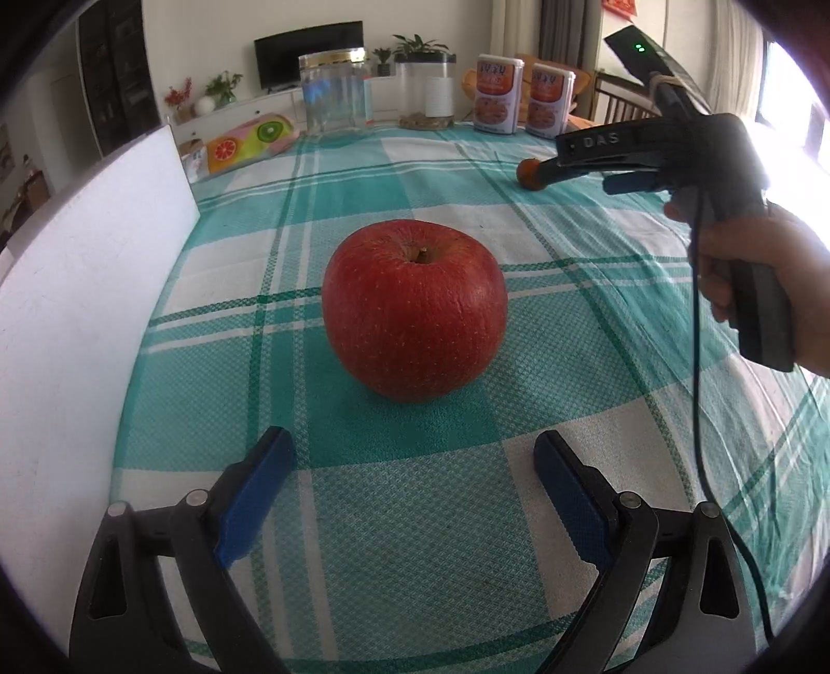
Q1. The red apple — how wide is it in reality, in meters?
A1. approx. 0.061m

